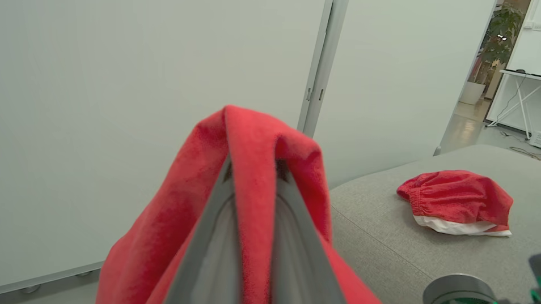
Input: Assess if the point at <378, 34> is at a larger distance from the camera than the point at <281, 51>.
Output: yes
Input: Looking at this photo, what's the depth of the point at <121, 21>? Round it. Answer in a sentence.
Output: From where the picture was taken, the point at <121, 21> is about 43 cm away.
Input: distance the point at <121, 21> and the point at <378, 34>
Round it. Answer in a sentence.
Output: The direct distance between the point at <121, 21> and the point at <378, 34> works out to 75 cm.
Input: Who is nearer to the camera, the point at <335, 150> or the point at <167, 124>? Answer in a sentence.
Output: In this photo, of the point at <335, 150> and the point at <167, 124>, the one closer to the camera is the point at <167, 124>.
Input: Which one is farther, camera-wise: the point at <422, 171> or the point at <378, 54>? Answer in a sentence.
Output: Looking at the point at <422, 171> and the point at <378, 54>, the one further back is the point at <378, 54>.
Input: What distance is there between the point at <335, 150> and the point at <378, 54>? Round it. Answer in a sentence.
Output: Going straight from the point at <335, 150> to the point at <378, 54> covers 35 cm.
